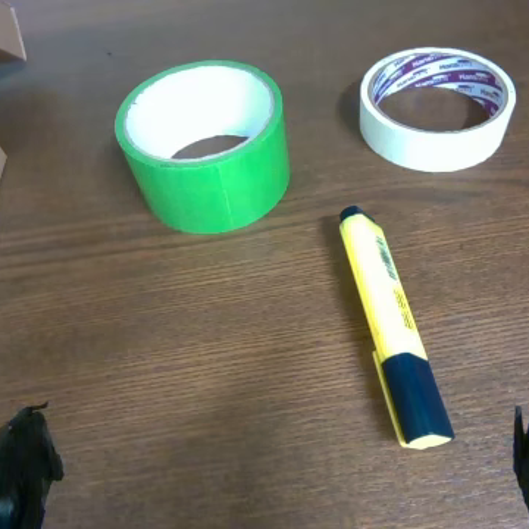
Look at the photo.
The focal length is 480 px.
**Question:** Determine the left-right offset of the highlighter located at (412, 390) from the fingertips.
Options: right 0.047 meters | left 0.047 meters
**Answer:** right 0.047 meters

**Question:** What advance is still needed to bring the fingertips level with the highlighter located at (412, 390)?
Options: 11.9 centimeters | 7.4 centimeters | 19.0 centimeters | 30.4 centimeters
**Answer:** 7.4 centimeters

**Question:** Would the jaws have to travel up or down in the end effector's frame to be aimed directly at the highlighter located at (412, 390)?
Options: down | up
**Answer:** down

